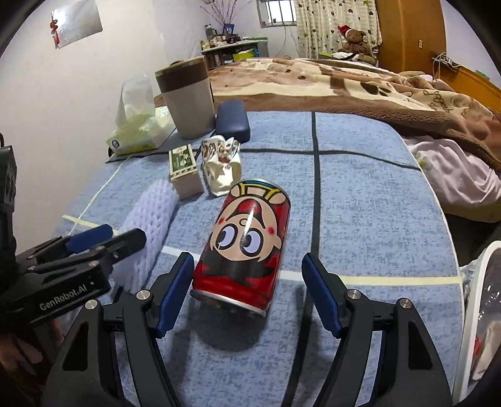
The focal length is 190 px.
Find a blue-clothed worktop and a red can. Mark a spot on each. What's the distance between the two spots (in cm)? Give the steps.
Blue-clothed worktop: pixel (359, 203), depth ~ 15.9 cm
Red can: pixel (242, 250), depth ~ 9.9 cm
Gap across the image ~ 11.2 cm
Depth gap = 15.9 - 9.9 = 6.0 cm
Straight-line distance = sqrt(gap across the image**2 + depth gap**2) = sqrt(11.2**2 + 6.0**2) = 12.7 cm
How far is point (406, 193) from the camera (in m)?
0.154
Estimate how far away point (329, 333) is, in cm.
9.8
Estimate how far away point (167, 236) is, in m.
0.174
